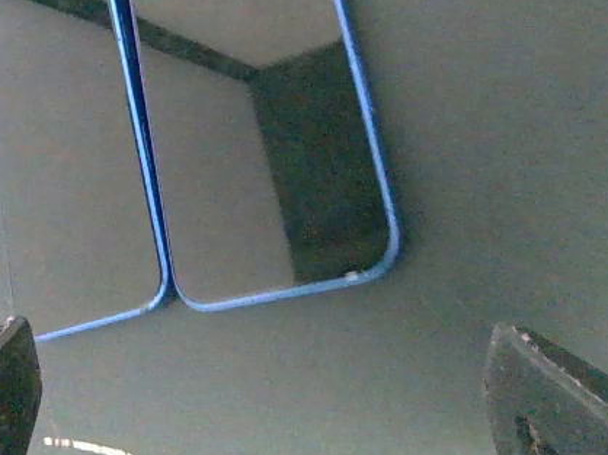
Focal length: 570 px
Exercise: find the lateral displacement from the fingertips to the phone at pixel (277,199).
right 0.4cm
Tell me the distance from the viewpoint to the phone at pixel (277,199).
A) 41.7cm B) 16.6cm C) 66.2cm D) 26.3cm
B) 16.6cm
